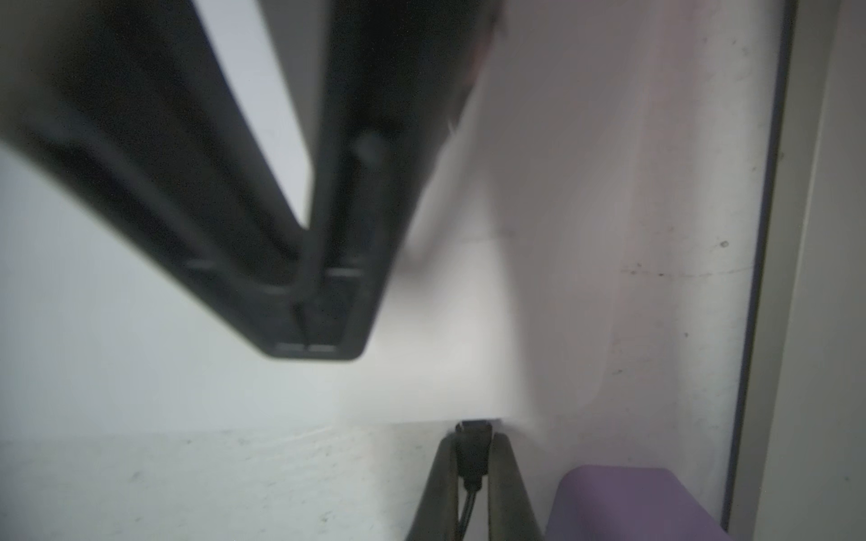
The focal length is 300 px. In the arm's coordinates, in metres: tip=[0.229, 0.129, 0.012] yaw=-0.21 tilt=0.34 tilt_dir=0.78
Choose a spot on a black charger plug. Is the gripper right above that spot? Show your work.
Black charger plug: at (473, 457)
Spot straight below the gripper: (446, 450)
Error right in the picture ≈ 0.006 m
Error up in the picture ≈ 0.004 m
Picture right, in the arm's axes = (cos(yaw), sin(yaw)) = (cos(-0.21), sin(-0.21)) = (0.978, -0.208)
Picture up, in the arm's axes = (-sin(yaw), cos(yaw)) = (0.208, 0.978)
Move = error right × picture right + error up × picture up = 0.006 × (0.978, -0.208) + 0.004 × (0.208, 0.978) = (0.007, 0.003) m
Target = tip + move = (0.229, 0.129) + (0.007, 0.003) = (0.236, 0.132) m
Length of the move = √(0.007² + 0.003²) = 0.008 m
Lined up (within 0.02 m)? 0.008 < 0.02, so yes
